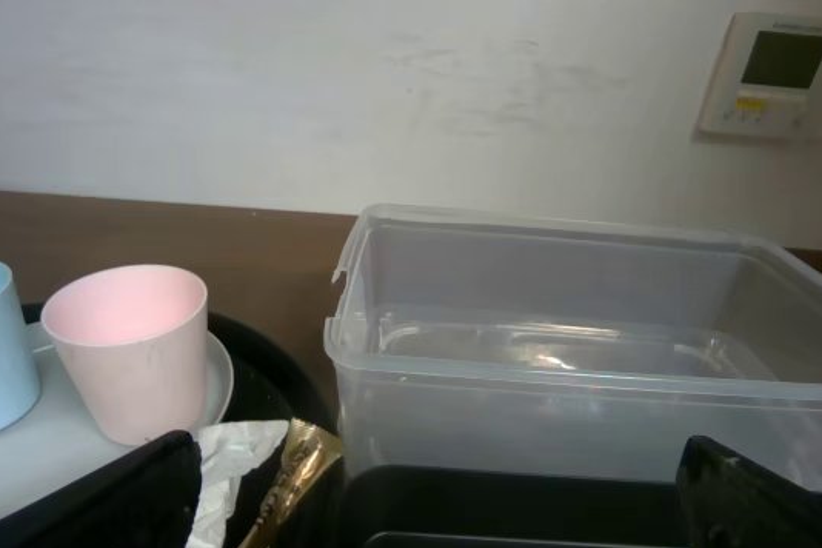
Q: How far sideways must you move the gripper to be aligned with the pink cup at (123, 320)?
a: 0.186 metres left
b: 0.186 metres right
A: a
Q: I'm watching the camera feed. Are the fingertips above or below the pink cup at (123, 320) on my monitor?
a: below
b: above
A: a
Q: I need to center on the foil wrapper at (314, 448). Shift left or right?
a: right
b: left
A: b
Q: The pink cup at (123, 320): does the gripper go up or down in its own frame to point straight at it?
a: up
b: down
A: b
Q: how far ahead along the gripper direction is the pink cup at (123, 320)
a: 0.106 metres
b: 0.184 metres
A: b
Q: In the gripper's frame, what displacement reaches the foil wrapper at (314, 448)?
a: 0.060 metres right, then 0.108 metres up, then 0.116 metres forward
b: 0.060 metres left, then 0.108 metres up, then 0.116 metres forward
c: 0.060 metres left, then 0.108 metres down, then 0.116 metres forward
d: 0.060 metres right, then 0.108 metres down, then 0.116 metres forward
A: c
